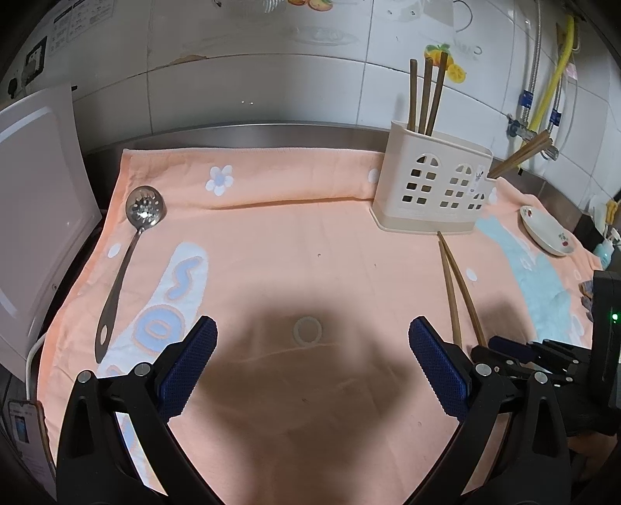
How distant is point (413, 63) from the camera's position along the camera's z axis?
156 mm

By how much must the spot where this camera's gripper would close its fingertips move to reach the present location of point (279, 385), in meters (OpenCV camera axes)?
(-0.025, 0.067, 0.030)

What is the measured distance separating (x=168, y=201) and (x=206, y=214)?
0.067m

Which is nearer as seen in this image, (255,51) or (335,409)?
(335,409)

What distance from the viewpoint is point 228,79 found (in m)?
0.259

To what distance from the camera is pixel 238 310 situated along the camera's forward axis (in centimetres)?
20.8

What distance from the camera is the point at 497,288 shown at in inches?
10.02

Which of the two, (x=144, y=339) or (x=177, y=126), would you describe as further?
(x=177, y=126)

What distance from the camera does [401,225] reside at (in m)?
0.320

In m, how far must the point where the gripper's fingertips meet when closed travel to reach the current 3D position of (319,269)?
0.127

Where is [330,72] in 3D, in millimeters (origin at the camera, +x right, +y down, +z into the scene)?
(26, -260, 277)

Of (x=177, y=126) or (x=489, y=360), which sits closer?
(x=489, y=360)

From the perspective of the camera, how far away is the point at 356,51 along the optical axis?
0.255 metres

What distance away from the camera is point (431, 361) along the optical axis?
0.082 metres

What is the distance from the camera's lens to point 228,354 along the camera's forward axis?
175 millimetres

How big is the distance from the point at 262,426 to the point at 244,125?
0.343 metres

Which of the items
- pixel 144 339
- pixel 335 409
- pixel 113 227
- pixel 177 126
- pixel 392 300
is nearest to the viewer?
pixel 335 409

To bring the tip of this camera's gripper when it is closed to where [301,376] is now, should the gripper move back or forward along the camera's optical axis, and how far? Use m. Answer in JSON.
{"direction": "forward", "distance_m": 0.037}

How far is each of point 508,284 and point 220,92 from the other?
504 mm

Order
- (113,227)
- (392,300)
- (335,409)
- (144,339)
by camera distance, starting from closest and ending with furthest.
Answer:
1. (335,409)
2. (144,339)
3. (392,300)
4. (113,227)

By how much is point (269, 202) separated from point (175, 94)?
0.229 m

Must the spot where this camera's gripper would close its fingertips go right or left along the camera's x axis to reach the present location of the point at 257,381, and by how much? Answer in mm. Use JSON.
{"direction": "left", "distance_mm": 42}

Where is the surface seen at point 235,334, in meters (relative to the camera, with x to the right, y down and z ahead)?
(-0.067, 0.072, 0.190)

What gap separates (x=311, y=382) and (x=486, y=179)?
0.349 m

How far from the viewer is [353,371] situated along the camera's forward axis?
17.4cm

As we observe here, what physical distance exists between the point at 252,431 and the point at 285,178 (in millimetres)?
305

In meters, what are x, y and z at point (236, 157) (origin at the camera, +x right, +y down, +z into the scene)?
(-0.108, -0.134, 0.311)
